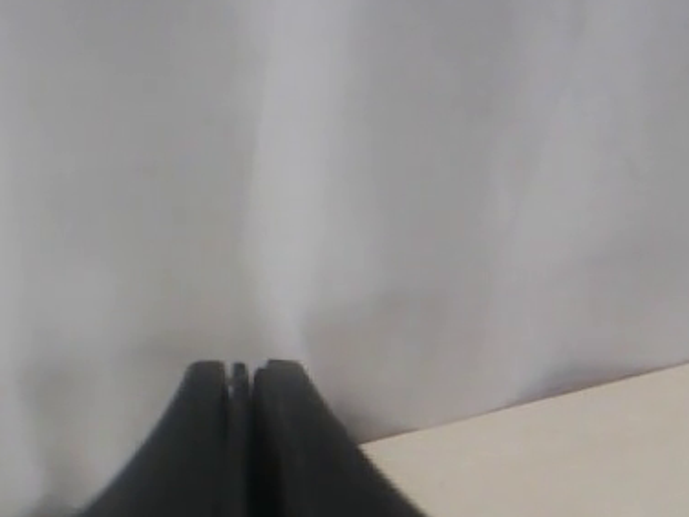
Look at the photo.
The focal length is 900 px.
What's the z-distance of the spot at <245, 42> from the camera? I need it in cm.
~42.9 cm
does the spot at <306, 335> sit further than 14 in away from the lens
Yep
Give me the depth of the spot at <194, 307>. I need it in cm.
~51.1 cm
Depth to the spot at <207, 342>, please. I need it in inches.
~20.9 in
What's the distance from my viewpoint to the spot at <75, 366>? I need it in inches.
~19.7 in
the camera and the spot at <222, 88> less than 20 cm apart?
Nope
